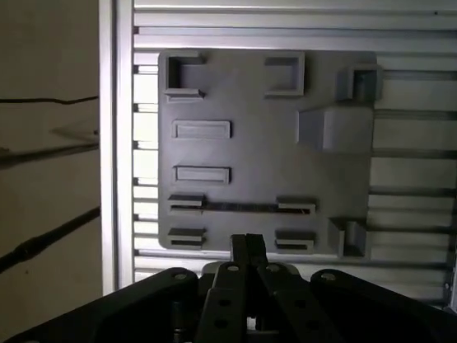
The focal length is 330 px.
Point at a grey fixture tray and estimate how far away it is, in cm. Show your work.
Location: (264, 151)
Endpoints: (160, 150), (370, 155)
Apparent size = sqrt((370 - 160)**2 + (155 - 150)**2) = 210 px
Real size ~ 21.5 cm
Depth = focal length * real size / apparent size = 330 * 21.5 / 210 = 33.8 cm
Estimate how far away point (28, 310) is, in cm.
125.5
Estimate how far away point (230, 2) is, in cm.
32.5
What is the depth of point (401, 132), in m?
0.328
